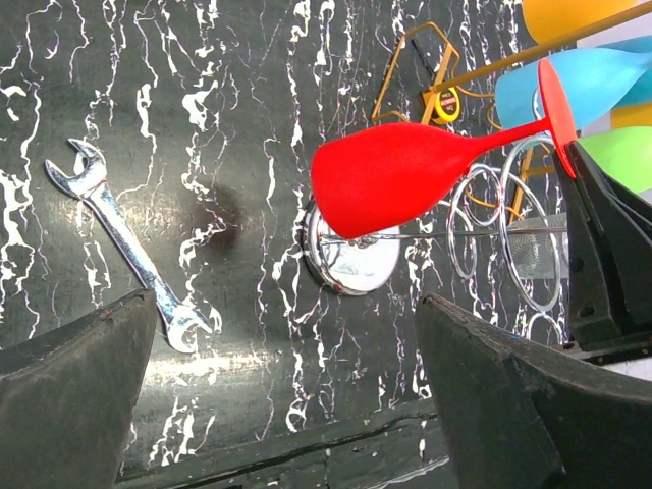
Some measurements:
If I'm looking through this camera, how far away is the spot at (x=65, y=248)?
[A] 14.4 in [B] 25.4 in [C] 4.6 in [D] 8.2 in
A
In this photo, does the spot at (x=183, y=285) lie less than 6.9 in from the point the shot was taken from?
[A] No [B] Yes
A
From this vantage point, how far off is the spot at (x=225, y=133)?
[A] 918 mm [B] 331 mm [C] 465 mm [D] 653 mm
C
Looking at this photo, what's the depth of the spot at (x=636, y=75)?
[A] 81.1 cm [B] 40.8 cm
B
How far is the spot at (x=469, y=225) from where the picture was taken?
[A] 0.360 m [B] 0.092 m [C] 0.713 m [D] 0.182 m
C
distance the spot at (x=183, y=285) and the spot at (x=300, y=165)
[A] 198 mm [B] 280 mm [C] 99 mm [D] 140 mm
A
